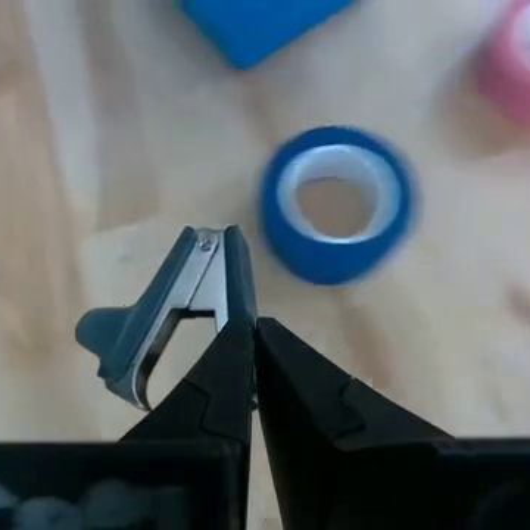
Hey, how wide's the blue tape roll? (Unit: centimetres) Reply in plain English.
Answer:
From the image, the width of the blue tape roll is estimated at 6.1 cm.
